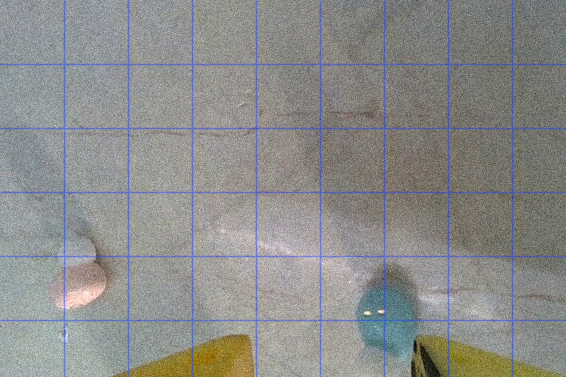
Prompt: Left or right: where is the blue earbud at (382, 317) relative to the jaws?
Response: Right

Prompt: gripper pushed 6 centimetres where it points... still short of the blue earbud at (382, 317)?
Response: No

